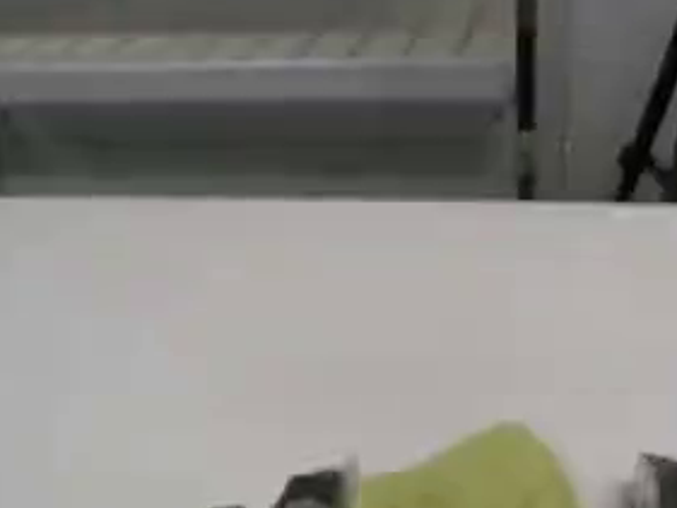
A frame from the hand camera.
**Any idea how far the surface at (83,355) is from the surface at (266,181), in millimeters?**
1012 mm

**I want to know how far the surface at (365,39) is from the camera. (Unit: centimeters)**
91.8 cm

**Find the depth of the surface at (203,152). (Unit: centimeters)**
131.7 cm

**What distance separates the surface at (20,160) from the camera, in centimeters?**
141.1 cm

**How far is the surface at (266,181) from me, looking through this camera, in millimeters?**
1311 mm

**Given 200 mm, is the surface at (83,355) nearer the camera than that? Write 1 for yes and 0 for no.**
0

